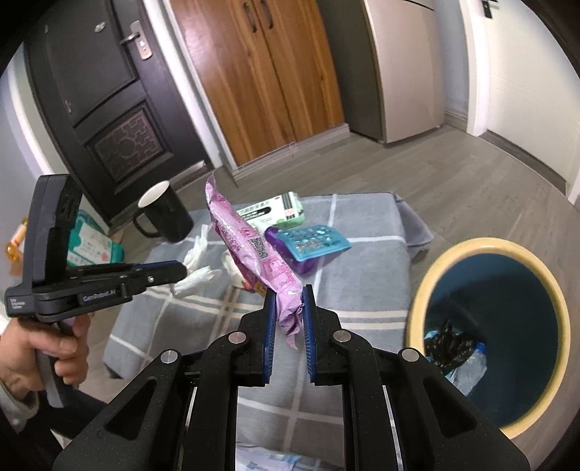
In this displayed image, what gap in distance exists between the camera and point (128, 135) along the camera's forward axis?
968mm

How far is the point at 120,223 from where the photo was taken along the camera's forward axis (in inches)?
46.07

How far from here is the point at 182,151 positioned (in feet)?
3.96

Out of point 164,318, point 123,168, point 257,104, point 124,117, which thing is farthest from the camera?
point 123,168

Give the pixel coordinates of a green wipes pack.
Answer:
(94, 243)

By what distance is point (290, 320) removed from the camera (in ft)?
0.38

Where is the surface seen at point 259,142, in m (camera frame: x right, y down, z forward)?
(-0.133, -0.419, 0.895)

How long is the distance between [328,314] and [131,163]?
150.0cm

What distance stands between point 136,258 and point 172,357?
103.1 cm

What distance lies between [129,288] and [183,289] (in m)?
0.06

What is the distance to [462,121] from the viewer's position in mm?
894

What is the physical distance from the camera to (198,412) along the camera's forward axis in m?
0.04

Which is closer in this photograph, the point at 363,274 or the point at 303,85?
the point at 363,274

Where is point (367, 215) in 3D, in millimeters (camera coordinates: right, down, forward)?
(124, -39, 345)

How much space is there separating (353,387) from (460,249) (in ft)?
0.85

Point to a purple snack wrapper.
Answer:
(250, 243)

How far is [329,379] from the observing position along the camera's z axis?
6.5 cm

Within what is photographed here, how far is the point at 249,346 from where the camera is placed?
0.08 meters

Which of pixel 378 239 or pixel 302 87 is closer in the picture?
pixel 378 239
